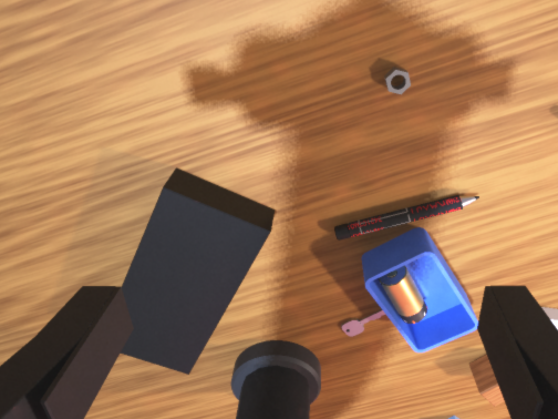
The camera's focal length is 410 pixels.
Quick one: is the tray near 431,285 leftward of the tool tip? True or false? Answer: false
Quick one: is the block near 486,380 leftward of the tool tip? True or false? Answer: false
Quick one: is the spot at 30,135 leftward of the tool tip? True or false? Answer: true
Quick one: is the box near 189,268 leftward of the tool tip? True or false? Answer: true
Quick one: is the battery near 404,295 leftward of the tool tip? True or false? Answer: false
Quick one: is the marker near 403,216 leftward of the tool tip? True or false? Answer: false
